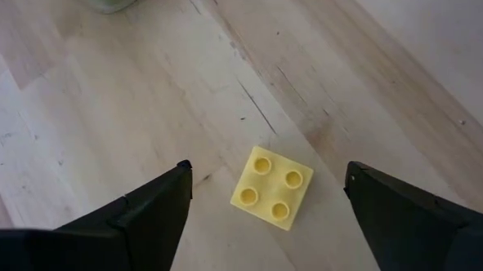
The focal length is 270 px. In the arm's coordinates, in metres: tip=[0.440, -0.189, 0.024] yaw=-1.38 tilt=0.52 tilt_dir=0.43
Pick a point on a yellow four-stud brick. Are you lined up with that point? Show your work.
Yellow four-stud brick: pixel (271, 188)
Going straight down, the gripper lands at: (274, 171)
Gap right in the image ~ -0.002 m
Gap up in the image ~ -0.009 m
Image right, in the arm's axes = (cos(yaw), sin(yaw)) = (cos(-1.38), sin(-1.38)) = (0.190, -0.982)
Image up, in the arm's axes = (-sin(yaw), cos(yaw)) = (0.982, 0.190)
Move = gap right * image right + gap up * image up = -0.002 * (0.190, -0.982) + (-0.009) * (0.982, 0.190) = (-0.009, 0.000) m
New position = tip + move = (0.440, -0.189) + (-0.009, 0.000) = (0.431, -0.189) m
Distance to move = sqrt((-0.009)**2 + 0.000**2) = 0.009 m
Lined up (within 0.02 m)? 0.009 < 0.02, so yes
